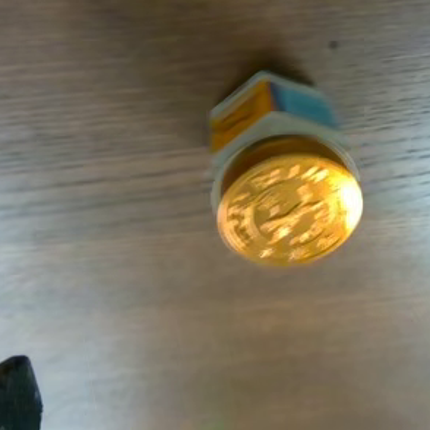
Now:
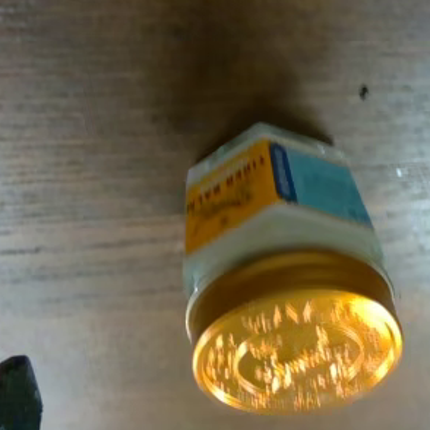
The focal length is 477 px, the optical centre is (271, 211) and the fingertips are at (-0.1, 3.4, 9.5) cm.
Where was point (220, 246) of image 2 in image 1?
[234, 143]
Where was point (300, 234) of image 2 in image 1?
[289, 128]
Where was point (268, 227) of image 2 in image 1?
[266, 125]
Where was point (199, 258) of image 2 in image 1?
[221, 153]
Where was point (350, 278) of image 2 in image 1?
[323, 152]
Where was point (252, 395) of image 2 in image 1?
[261, 243]
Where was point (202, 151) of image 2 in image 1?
[220, 95]
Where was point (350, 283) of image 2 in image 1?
[323, 153]
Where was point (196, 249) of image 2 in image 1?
[219, 149]
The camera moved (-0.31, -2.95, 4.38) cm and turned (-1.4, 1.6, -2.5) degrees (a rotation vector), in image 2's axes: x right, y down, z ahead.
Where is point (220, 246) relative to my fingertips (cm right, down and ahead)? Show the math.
In image 1: (234, 143)
Lens distortion: small
With the camera's turn undone = (234, 143) rotated by (1.4, -1.6, 2.5) degrees = (224, 129)
Shift in y = 129 - 246 = -117 px
Pixels from centre = 129 - 211 = -82 px
Depth = (focal length * move down - pixels from centre * move ahead) / shift = (477 * (-2.95) - (-82) * 4.38) / (-117) = (-1407.15 - (-359.16)) / (-117) = -1047.99 / (-117) = 9.0 cm
Right of the camera = (x - centre x) * depth / focal length = (220 - 271) * 9.0 / 477 = -1.0 cm
Down from the camera = (y - centre y) * depth / focal length = (246 - 211) * 9.0 / 477 = 0.7 cm
From the fingertips = (right, down, depth) - fingertips = (-1.0, 0.7, 9.0) - (-0.1, 3.4, 9.5) = (-0.9, -2.7, -0.5) cm
Would the fingertips close on that exact spot? no
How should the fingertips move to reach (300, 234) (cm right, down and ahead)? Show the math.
In image 1: (289, 128)
Lens distortion: small
With the camera's turn undone = (289, 128) rotated by (1.4, -1.6, 2.5) degrees = (280, 117)
Shift in y = 117 - 234 = -117 px
Pixels from centre = 117 - 211 = -94 px
Depth = (focal length * move down - pixels from centre * move ahead) / shift = (477 * (-2.95) - (-94) * 4.38) / (-117) = (-1407.15 - (-411.72)) / (-117) = -995.43 / (-117) = 8.5 cm
Right of the camera = (x - centre x) * depth / focal length = (300 - 271) * 8.5 / 477 = 0.5 cm
Down from the camera = (y - centre y) * depth / focal length = (234 - 211) * 8.5 / 477 = 0.4 cm
From the fingertips = (right, down, depth) - fingertips = (0.5, 0.4, 8.5) - (-0.1, 3.4, 9.5) = (0.6, -3.0, -1.0) cm
Would the fingertips close on that exact spot? no
